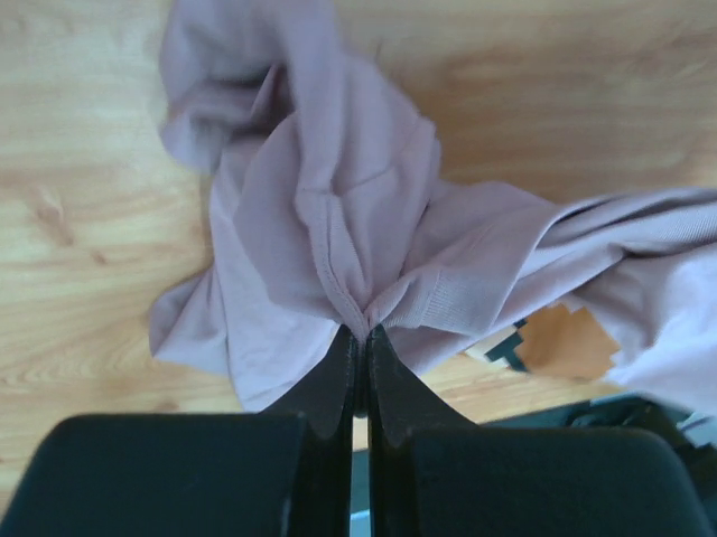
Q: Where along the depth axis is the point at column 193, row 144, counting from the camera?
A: 23.1 centimetres
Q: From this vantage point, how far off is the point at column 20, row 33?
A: 19.5 centimetres
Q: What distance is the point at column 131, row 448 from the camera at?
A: 3.2 centimetres
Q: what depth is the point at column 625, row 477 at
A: 3.1 centimetres
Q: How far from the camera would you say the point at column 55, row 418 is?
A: 32.7 centimetres
